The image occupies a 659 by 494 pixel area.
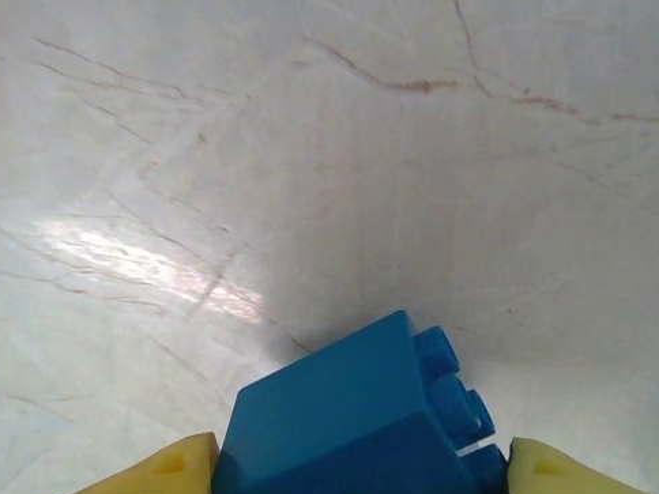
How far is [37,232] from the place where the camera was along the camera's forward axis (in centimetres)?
12.0

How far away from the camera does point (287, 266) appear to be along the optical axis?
0.115 m

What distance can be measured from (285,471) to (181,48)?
0.260 feet

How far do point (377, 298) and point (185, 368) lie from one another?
0.048 meters

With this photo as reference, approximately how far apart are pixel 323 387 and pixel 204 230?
45mm

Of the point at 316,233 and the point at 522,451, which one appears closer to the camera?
the point at 522,451

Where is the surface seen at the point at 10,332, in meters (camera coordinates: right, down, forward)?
(-0.076, 0.021, 0.128)

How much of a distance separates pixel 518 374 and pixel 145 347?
0.279 feet

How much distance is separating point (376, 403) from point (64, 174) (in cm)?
8.3

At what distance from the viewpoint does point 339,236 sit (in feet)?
0.365

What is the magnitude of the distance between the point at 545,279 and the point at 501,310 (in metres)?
0.011

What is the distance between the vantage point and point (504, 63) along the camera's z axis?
98 millimetres

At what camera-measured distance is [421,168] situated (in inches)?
4.14

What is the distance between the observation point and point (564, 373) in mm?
113

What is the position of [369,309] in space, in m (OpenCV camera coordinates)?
(0.009, 0.014, 0.115)

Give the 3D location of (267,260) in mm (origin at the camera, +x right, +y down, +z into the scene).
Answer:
(-13, 3, 115)

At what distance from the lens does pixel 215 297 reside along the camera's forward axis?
0.119 meters

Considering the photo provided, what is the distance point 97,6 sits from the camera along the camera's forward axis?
105 mm

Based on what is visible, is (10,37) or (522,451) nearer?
(522,451)

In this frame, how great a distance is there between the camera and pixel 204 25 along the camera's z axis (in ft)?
0.339

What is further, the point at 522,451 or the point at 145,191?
the point at 145,191
